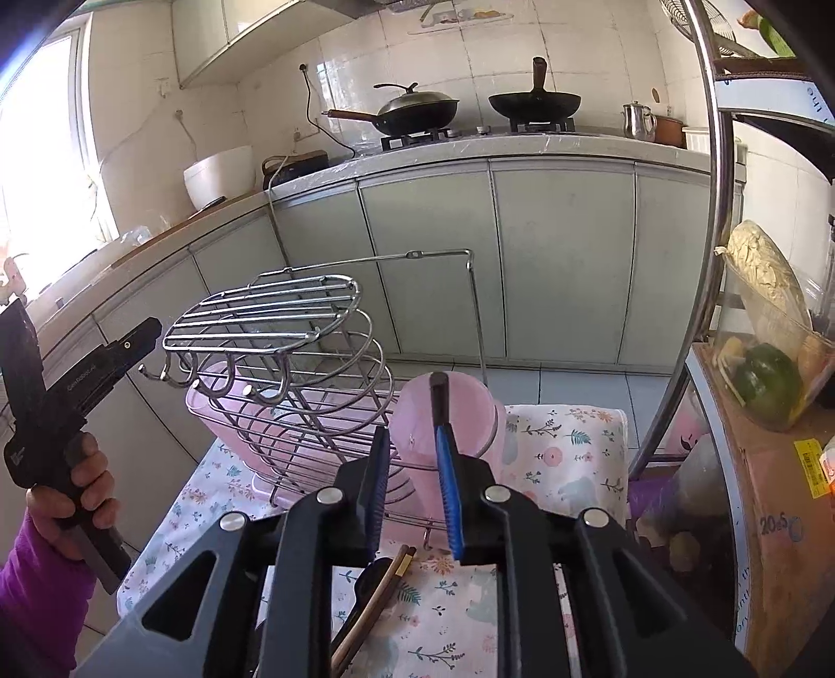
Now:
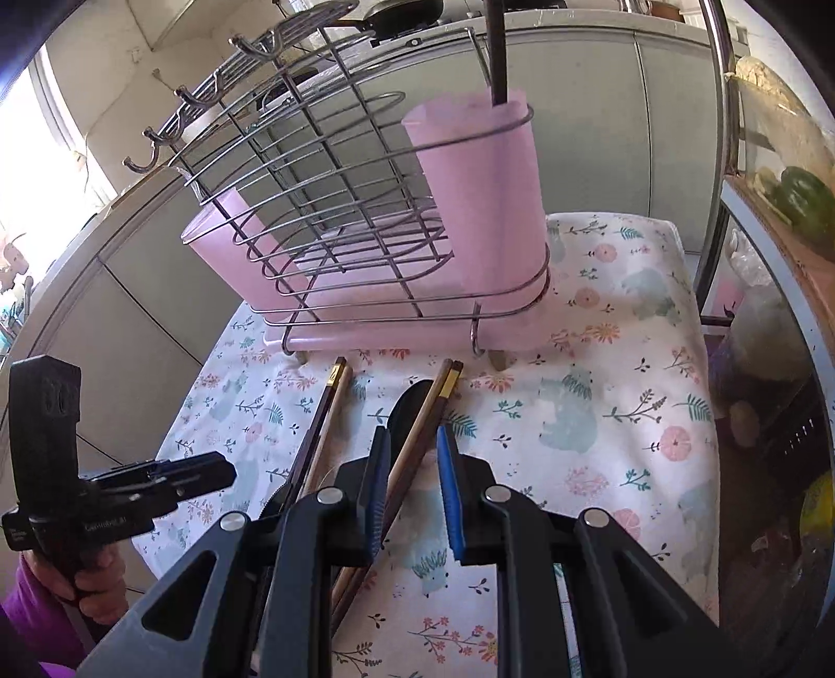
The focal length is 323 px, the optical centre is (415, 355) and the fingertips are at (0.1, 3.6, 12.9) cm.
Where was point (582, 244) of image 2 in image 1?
[534, 445]
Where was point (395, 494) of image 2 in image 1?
[359, 639]
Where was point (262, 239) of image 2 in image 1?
[255, 424]
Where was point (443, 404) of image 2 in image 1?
[397, 580]
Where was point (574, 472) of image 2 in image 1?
[487, 637]
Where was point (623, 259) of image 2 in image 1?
[566, 466]
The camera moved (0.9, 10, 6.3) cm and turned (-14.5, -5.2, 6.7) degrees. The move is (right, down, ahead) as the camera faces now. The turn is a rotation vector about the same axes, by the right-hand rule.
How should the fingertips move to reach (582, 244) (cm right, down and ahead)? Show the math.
Same point in image 1: (534, 445)
Lens distortion: too large to triangulate
Estimated depth ~ 25.3 cm
Right of the camera ~ 15.2 cm
Down from the camera ~ -10.1 cm
From the fingertips = (right, down, depth) - fingertips = (15.2, -10.1, 25.3) - (0.1, 3.6, 12.9) = (15.1, -13.7, 12.4) cm
Is that point where the fingertips would close? no
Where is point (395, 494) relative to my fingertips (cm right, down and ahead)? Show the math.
Same point in image 1: (359, 639)
Lens distortion: too large to triangulate
Estimated depth ~ 17.9 cm
Right of the camera ~ -1.2 cm
Down from the camera ~ 8.3 cm
From the fingertips = (right, down, depth) - fingertips = (-1.2, 8.3, 17.9) - (0.1, 3.6, 12.9) = (-1.3, 4.7, 5.0) cm
Is that point where the fingertips would close? no
